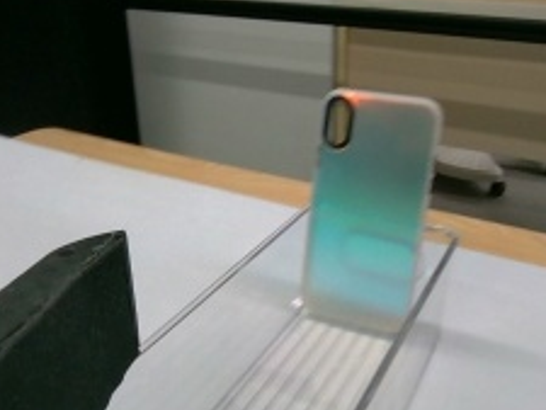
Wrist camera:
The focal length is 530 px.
Give the depth of pixel 151,90 relative to the camera.

6.4 feet

camera to pixel 98,154 distance pls

2.3 feet

I'd like the distance from the camera to pixel 425,73.

4.7 feet

From pixel 535,374, how far is pixel 98,154?

1.9 feet

What depth would a depth sensor at the camera report for pixel 59,78?

5.4 feet

